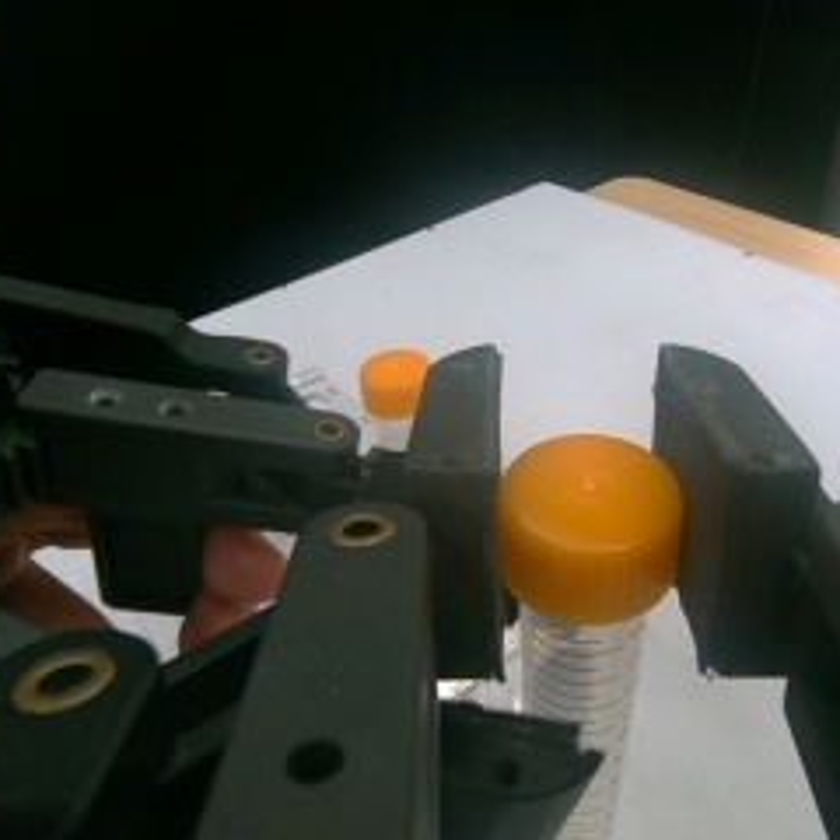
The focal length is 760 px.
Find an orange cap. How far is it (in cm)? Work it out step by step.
Location: (589, 491)
Opposite edges: (589, 435), (589, 624)
Span in the image = 624 - 435 = 189 px
True span ~ 2.3 cm
Depth = focal length * true span / span in the image = 760 * 2.3 / 189 = 9.2 cm
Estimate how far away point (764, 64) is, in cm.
134.2
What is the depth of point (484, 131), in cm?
130.0
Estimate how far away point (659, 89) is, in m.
1.438
